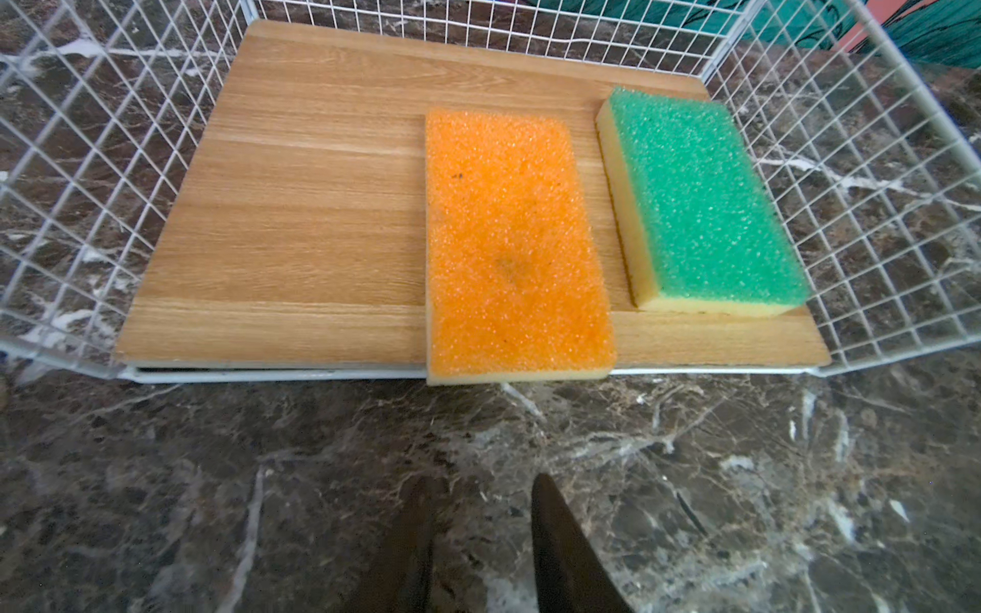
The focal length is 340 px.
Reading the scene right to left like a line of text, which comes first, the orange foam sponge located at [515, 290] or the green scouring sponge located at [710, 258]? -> The green scouring sponge.
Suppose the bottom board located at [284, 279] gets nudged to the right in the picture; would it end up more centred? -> Yes.
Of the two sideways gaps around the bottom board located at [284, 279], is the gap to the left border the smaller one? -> Yes.
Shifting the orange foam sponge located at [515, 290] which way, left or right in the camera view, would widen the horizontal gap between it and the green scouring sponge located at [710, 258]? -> Left.
